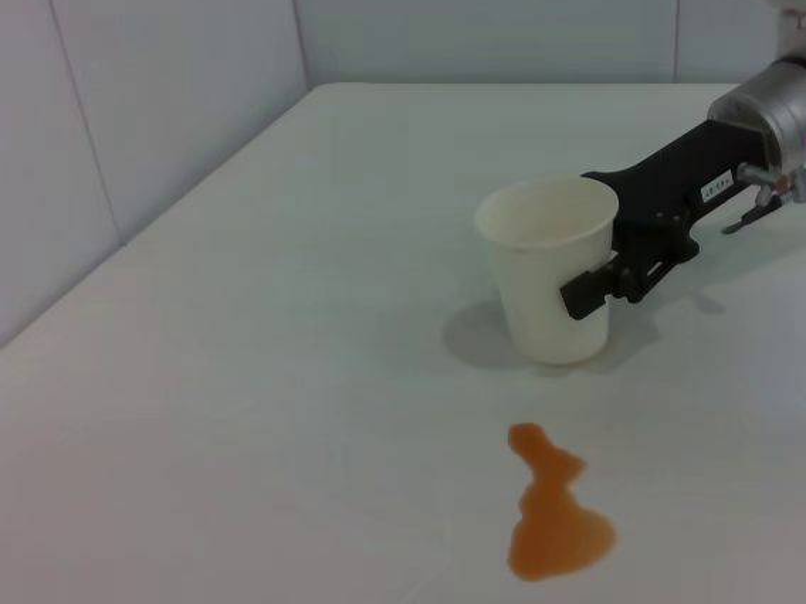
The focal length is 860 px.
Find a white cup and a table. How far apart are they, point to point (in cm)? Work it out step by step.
White cup: pixel (552, 268), depth ≈ 42.9 cm
Table: pixel (214, 350), depth ≈ 49.5 cm
Offset across the image ≈ 19.1 cm
Depth offset = 49.5 - 42.9 = 6.6 cm
Straight-line distance = √(offset across the image² + depth offset²) = √(19.1² + 6.6²) = 20.2 cm
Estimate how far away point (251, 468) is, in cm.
40.7
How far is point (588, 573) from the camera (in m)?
0.342
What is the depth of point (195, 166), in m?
0.722
